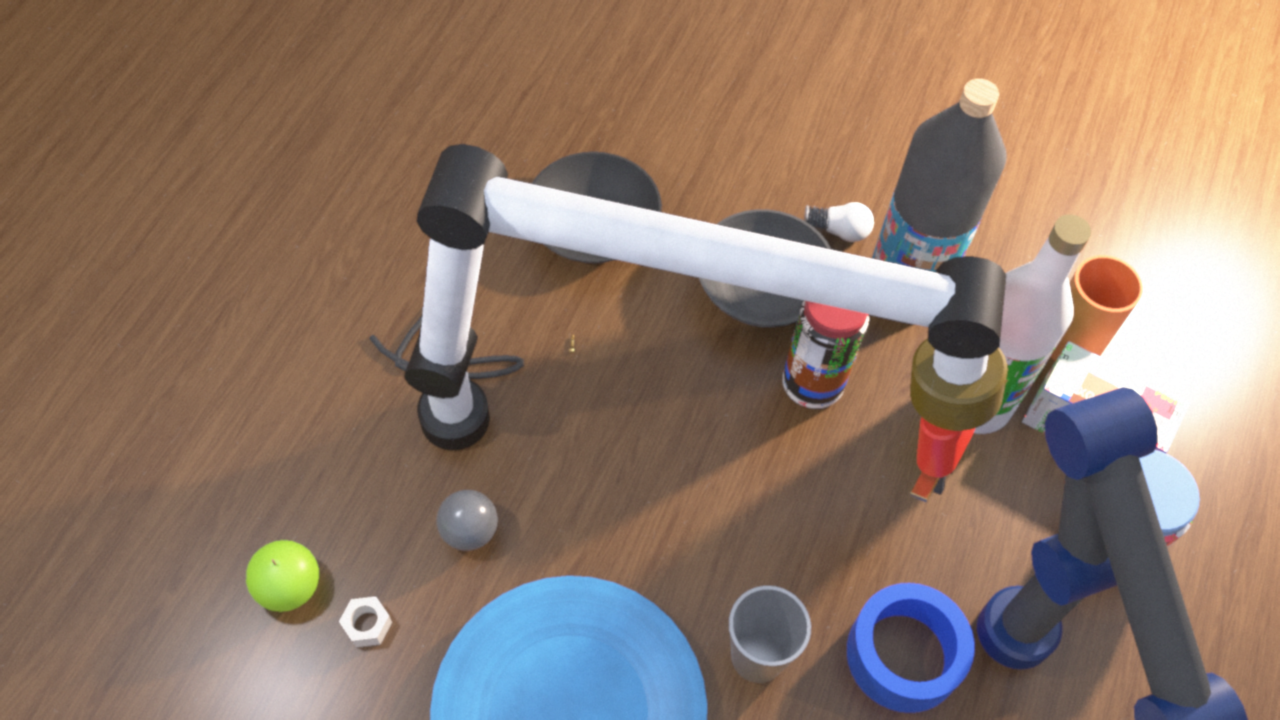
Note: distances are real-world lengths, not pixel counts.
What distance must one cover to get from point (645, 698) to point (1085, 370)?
53.2 cm

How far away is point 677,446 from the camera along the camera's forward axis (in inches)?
48.90

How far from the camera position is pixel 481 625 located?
1128mm

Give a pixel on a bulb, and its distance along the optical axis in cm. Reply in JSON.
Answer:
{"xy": [842, 220], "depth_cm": 134.4}

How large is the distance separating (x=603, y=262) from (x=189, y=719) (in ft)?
1.951

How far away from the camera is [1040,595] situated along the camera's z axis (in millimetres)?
1035

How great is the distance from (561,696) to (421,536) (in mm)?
206

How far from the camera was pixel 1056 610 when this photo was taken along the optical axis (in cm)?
103.6

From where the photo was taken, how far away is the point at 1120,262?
123.4cm

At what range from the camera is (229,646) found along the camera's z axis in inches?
44.45

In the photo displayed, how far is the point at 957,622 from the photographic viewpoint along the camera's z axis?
111.0 cm

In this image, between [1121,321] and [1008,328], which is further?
[1121,321]

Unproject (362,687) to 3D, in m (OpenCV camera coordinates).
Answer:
(-0.249, 0.294, 1.114)

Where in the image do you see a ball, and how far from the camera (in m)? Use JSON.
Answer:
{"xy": [466, 520], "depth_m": 1.138}

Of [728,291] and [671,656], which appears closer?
[671,656]

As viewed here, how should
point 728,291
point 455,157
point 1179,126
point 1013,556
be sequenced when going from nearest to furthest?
point 455,157 < point 1013,556 < point 728,291 < point 1179,126

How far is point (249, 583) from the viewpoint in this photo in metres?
1.112

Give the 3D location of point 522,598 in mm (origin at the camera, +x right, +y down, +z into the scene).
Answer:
(-108, 220, 1142)

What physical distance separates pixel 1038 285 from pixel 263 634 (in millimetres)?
760
